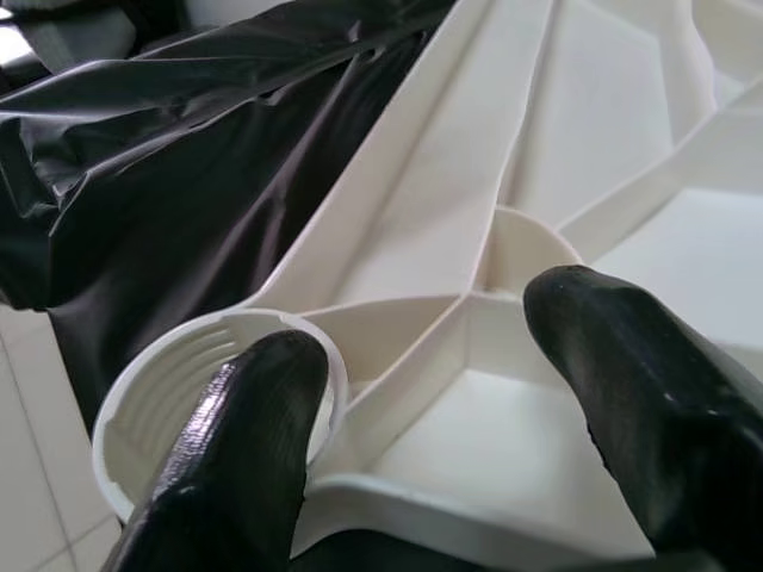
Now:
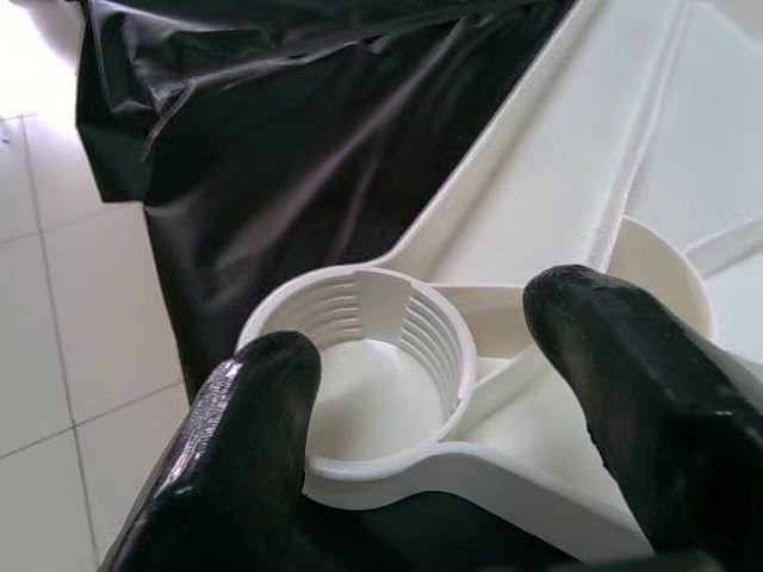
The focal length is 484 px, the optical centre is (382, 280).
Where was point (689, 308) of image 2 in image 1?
hidden
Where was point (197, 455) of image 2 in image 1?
on the gripper
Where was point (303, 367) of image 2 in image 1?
on the gripper
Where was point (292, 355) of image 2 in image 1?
on the gripper
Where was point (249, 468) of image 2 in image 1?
on the gripper
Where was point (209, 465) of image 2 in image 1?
on the gripper
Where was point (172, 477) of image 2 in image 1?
on the gripper
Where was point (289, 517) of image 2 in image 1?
on the gripper
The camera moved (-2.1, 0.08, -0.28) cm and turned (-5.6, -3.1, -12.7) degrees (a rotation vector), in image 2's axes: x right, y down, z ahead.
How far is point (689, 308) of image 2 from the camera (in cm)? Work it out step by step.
In image 1: hidden, so can't triangulate
Estimated depth: about 14.2 cm
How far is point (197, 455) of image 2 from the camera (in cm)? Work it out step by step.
In image 1: it moves with the camera, so can't triangulate
Estimated depth: about 6.2 cm
